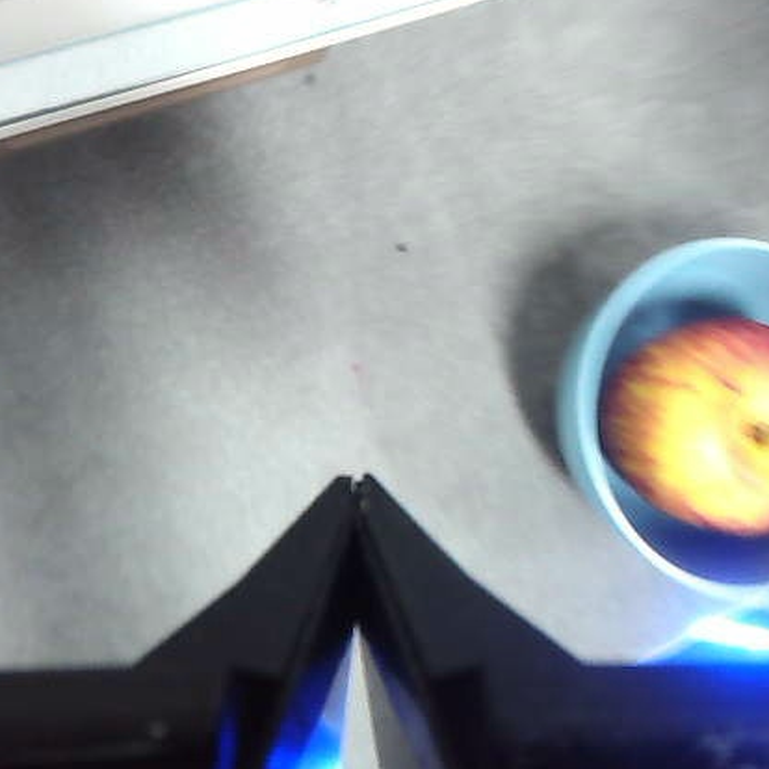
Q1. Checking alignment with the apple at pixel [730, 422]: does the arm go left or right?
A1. right

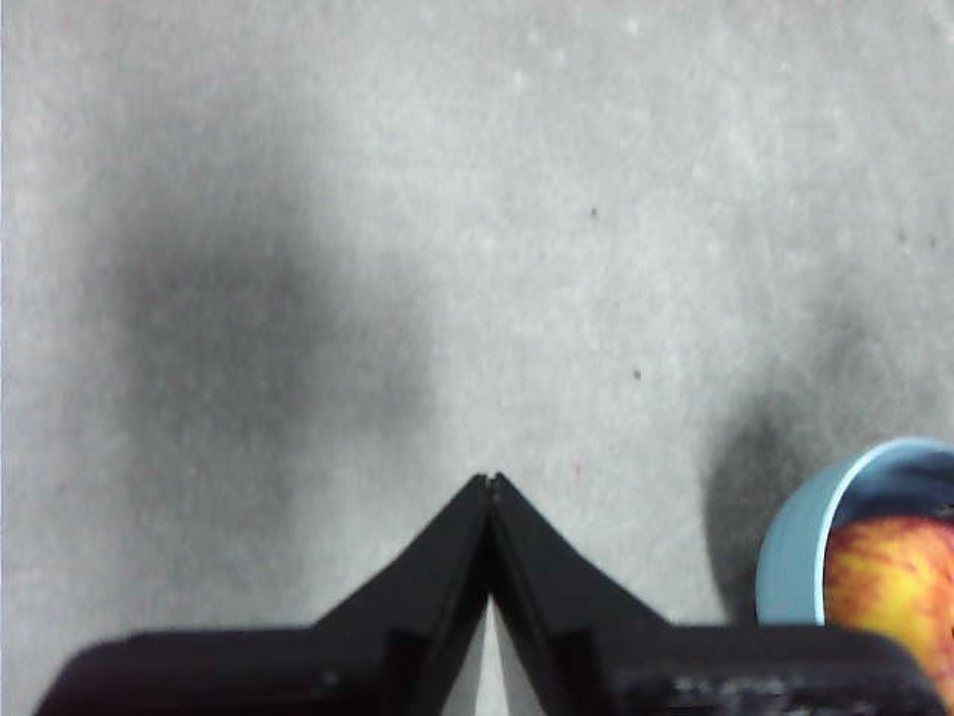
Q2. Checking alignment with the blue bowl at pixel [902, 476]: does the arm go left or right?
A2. right

